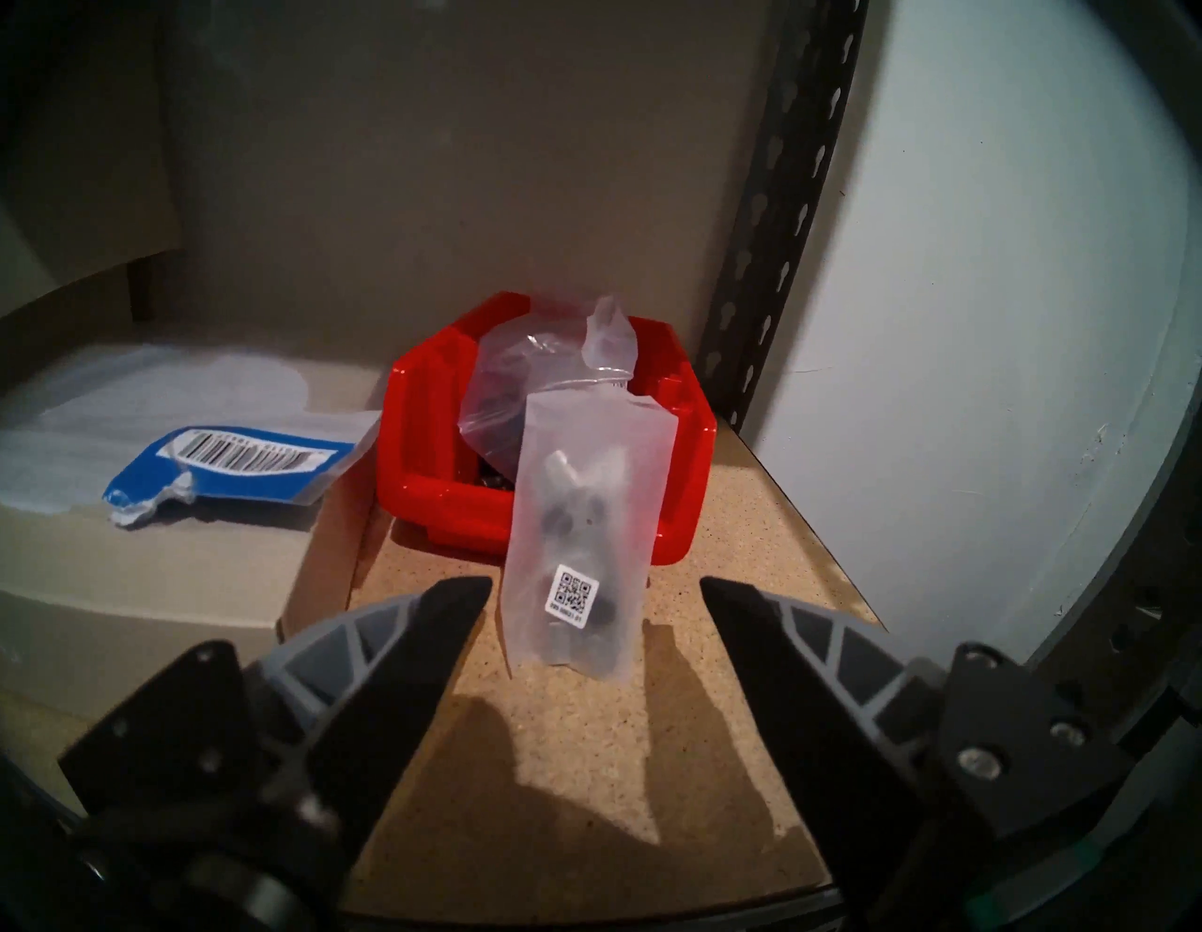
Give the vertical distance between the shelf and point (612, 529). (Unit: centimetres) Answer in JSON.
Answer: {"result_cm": 4.4}
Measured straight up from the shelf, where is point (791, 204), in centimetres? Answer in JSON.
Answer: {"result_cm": 15.9}
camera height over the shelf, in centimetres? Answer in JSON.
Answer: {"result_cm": 12.6}
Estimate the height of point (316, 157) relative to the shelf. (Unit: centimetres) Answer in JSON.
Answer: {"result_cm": 13.7}
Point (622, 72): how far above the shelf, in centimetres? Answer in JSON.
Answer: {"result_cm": 21.5}
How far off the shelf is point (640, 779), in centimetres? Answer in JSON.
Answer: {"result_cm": 0.0}
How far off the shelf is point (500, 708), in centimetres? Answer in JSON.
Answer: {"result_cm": 0.0}
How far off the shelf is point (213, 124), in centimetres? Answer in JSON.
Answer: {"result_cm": 16.1}
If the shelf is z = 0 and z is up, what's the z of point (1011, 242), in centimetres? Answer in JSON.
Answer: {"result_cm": 20.1}
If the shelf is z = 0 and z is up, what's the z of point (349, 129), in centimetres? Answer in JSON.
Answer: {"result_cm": 15.7}
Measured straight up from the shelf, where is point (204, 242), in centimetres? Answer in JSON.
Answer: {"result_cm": 7.7}
